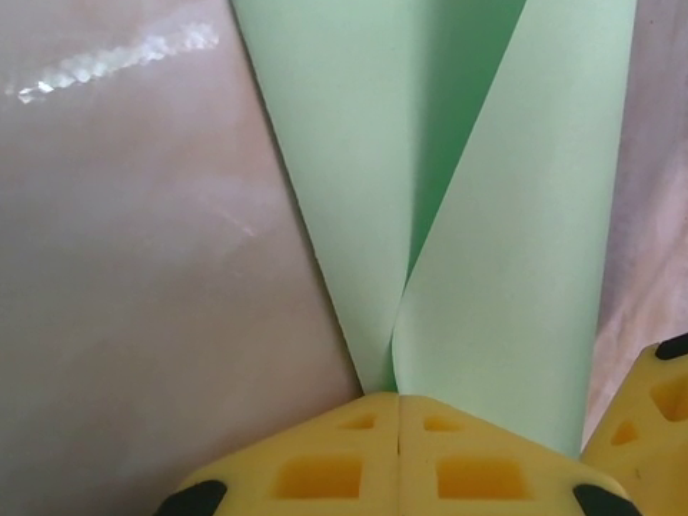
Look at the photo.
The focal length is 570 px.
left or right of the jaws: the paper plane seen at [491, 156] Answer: right
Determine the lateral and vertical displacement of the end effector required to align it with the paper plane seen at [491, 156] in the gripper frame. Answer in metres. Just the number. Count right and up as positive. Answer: 0.016, 0.039
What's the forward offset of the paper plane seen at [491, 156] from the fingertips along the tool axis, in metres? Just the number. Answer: 0.023
